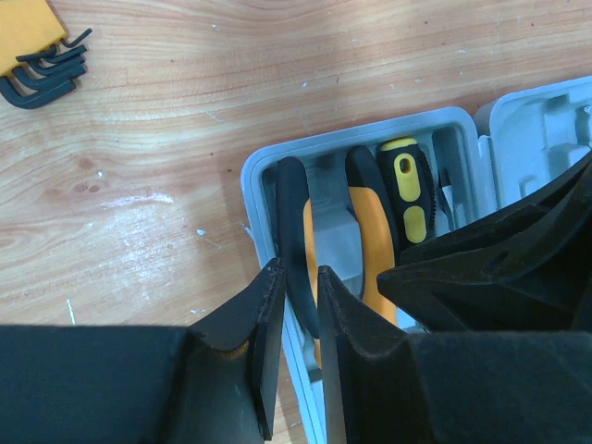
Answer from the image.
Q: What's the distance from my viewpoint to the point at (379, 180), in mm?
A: Its depth is about 165 millimeters.
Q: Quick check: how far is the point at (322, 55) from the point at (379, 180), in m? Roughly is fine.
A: Roughly 0.07 meters in a straight line.
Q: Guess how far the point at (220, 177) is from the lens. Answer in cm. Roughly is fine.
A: Maybe 17 centimeters.
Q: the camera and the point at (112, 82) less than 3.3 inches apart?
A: Nope
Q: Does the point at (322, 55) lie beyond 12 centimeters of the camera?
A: Yep
